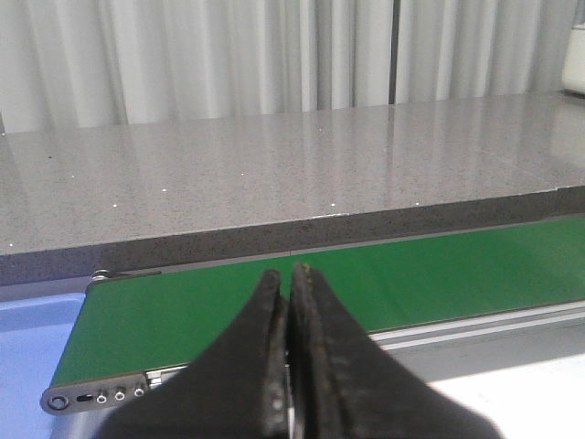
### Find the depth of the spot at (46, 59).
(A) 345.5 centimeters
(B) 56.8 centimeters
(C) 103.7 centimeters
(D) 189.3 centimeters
C

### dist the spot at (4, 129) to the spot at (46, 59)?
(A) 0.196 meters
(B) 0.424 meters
A

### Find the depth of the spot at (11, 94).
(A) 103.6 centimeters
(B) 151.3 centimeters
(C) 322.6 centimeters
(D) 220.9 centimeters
A

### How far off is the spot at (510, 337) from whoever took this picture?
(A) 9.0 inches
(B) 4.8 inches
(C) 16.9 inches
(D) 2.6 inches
C

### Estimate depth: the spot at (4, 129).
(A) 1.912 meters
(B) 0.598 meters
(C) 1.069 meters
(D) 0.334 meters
C

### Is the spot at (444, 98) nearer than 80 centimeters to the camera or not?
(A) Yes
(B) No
B

